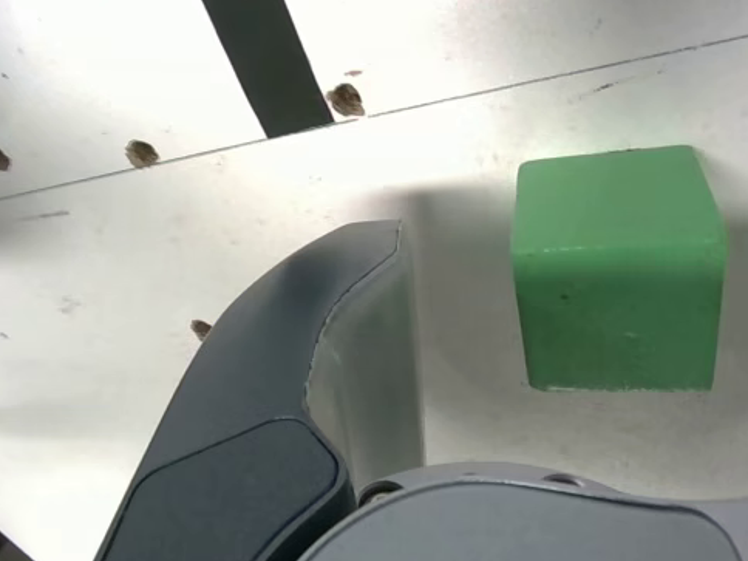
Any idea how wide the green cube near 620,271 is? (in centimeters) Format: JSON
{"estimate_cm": 3.7}
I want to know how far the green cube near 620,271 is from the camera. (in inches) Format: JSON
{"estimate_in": 4.3}
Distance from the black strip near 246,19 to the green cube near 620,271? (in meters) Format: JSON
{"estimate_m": 0.102}
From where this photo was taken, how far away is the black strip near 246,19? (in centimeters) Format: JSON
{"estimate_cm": 14.1}
